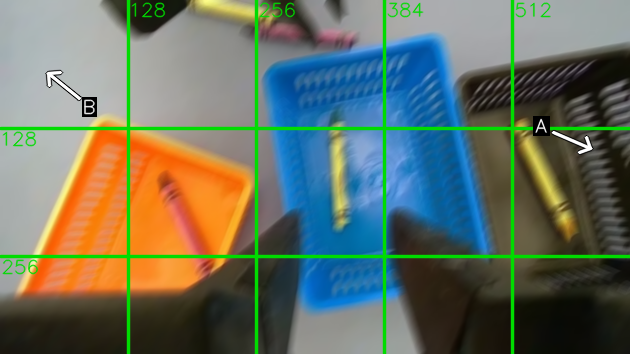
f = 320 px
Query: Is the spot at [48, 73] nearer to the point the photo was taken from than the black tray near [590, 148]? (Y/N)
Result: N
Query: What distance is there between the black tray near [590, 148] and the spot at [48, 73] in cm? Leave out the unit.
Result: 43.1
